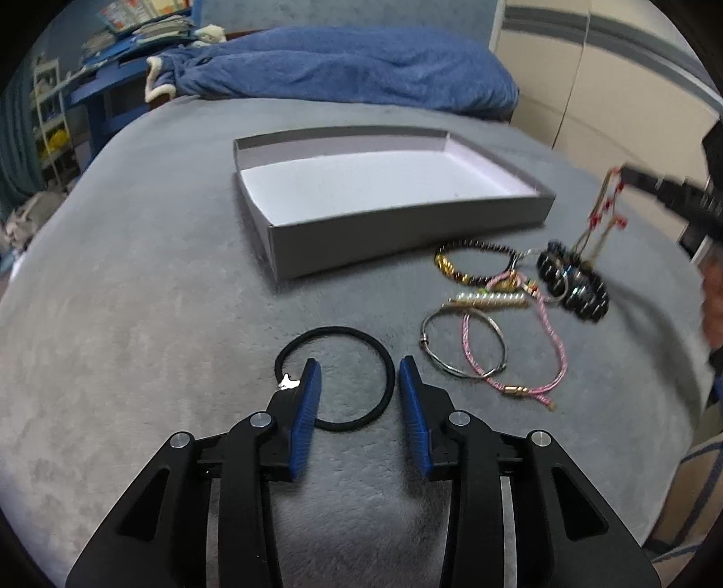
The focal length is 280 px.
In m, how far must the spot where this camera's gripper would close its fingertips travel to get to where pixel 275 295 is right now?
0.06

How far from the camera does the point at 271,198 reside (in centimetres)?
21.5

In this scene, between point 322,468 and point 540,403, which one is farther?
point 540,403

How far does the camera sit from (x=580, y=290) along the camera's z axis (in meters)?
0.17

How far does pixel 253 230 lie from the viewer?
0.613 ft

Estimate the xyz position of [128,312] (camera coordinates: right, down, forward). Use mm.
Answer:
(-140, 8, 123)

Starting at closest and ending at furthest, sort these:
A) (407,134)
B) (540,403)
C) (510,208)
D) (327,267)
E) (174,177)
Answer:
(540,403) < (327,267) < (510,208) < (174,177) < (407,134)

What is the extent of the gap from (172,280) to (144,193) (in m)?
0.17

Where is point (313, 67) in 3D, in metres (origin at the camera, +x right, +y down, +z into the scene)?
(-0.162, -0.776, 0.684)

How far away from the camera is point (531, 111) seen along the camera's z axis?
1.19 meters

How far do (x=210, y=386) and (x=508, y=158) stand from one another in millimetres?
599

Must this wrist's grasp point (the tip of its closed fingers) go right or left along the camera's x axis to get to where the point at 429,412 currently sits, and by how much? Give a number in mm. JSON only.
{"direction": "right", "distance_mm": 22}

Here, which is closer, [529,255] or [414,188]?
[529,255]

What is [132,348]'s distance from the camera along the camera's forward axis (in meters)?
0.11

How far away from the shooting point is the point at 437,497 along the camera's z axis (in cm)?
8.6

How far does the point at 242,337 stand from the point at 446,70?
1.12m

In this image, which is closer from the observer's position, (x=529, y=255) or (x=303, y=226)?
(x=303, y=226)

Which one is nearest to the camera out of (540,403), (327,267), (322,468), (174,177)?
(322,468)

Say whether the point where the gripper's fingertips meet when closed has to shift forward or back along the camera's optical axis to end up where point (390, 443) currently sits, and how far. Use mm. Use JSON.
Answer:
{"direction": "back", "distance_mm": 29}

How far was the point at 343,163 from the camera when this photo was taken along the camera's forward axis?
28.0 cm

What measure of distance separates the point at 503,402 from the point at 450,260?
4.13 inches

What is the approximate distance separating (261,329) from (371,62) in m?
1.05

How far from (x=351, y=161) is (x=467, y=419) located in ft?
0.94

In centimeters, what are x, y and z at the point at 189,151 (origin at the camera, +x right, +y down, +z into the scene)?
(-24.9, -21.4, 30.4)

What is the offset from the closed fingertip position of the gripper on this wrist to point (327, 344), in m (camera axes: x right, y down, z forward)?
(-0.016, -0.013, 0.000)

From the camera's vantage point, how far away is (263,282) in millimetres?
154

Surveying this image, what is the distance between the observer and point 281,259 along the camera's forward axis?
0.14m
